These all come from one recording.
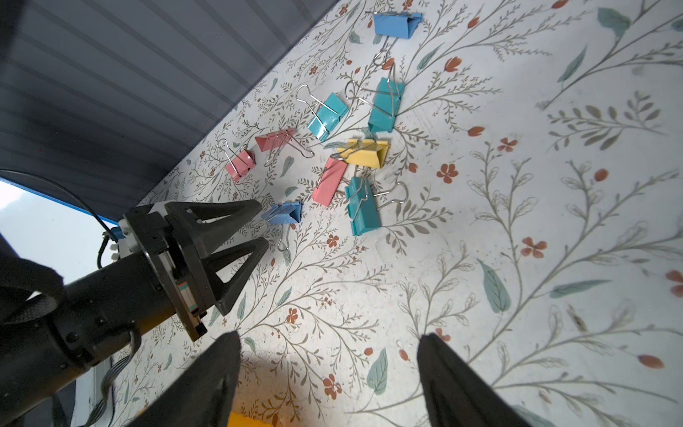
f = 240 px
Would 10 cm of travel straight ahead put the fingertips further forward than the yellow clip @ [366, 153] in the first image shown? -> No
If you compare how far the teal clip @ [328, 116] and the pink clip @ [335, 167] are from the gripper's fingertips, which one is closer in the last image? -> pink clip
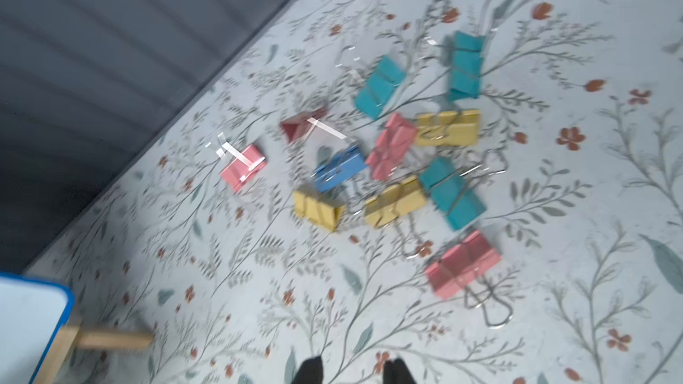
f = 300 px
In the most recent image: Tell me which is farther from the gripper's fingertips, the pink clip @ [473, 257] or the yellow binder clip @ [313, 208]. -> yellow binder clip
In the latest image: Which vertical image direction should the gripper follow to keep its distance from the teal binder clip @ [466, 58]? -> down
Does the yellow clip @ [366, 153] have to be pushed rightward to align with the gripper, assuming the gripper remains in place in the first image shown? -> No
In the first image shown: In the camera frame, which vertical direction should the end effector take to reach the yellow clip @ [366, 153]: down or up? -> up
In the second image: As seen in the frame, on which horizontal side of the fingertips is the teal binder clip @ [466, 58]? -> right
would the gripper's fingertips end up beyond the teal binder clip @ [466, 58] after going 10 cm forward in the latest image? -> No
